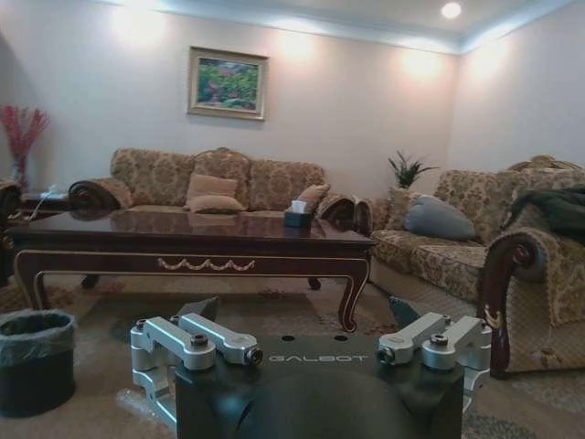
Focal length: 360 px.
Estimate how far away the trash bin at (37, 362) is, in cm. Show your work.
Actual size ~ 34.1 cm
Endpoints: (37, 311), (37, 413)
Apparent size = 413 - 311 = 102 px
Distance = focal length * actual size / apparent size = 360 * 34.1 / 102 = 120.4 cm
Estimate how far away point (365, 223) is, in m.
2.940
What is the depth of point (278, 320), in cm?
203.9
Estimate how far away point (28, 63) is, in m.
3.321
